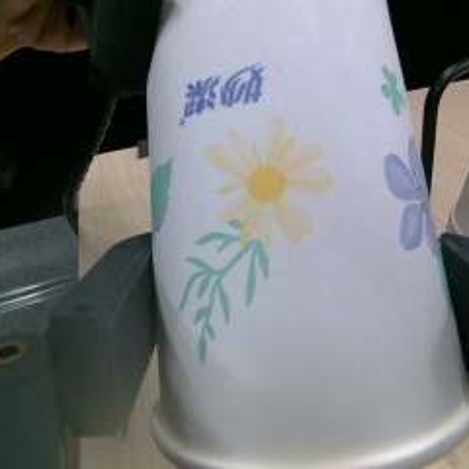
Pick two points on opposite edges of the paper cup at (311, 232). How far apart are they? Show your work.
Actual span ≈ 4.6 cm
Endpoints: (154, 235), (432, 231)
Span in pixels = √((432 - 154)² + (235 - 231)²) = 278 px
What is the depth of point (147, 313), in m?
0.07
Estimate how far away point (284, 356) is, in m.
0.06
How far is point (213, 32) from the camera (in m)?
0.07
